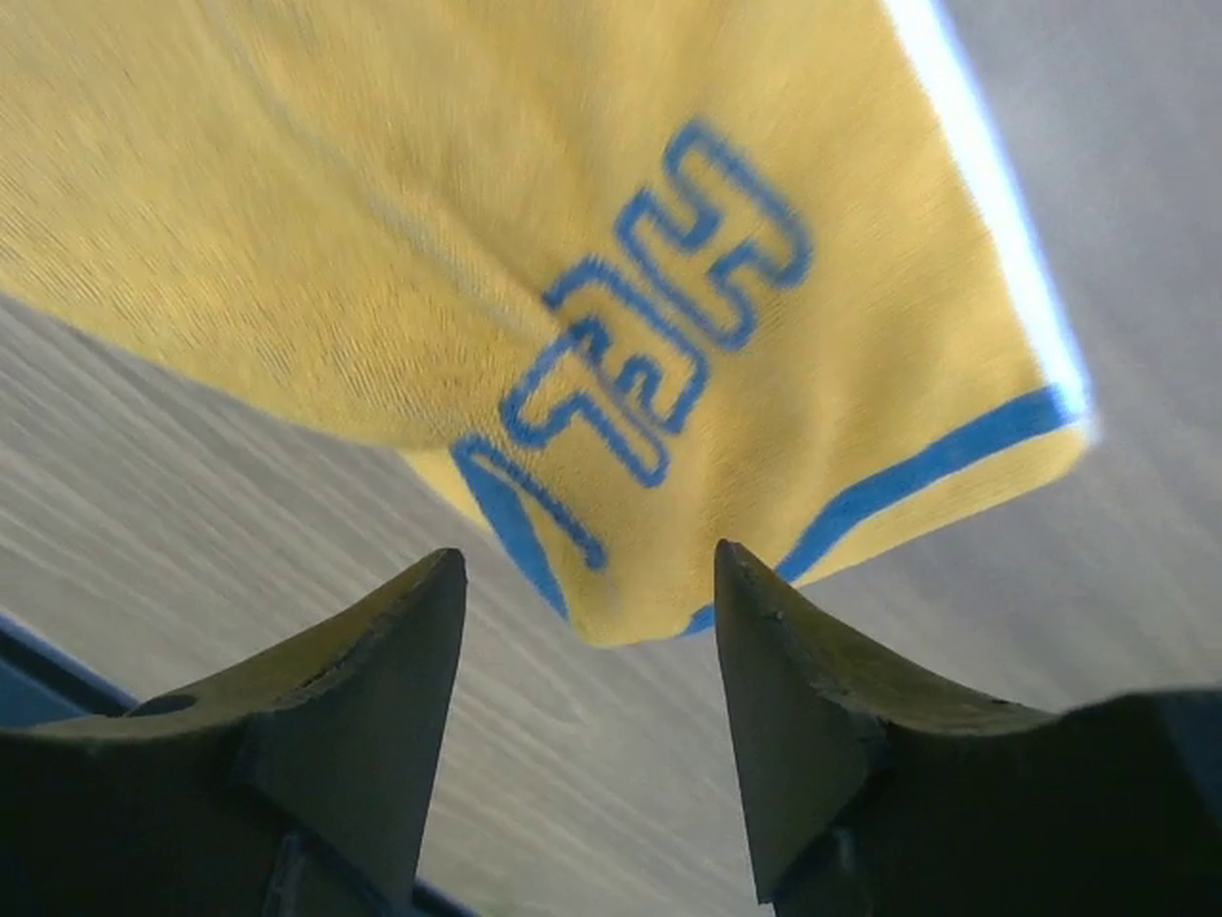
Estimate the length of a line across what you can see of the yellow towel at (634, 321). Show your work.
Real size ~ 25.9 cm
Endpoints: (67, 321), (1058, 321)
Apparent size = 1058 - 67 = 991 px
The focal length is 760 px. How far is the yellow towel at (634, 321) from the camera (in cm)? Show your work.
Depth = focal length * real size / apparent size = 760 * 25.9 / 991 = 19.9 cm
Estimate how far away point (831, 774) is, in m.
0.070
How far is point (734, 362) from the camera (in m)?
0.196
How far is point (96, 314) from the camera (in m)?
0.198
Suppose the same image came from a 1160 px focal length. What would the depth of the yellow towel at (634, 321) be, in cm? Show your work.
Depth = focal length * real size / apparent size = 1160 * 25.9 / 991 = 30.3 cm
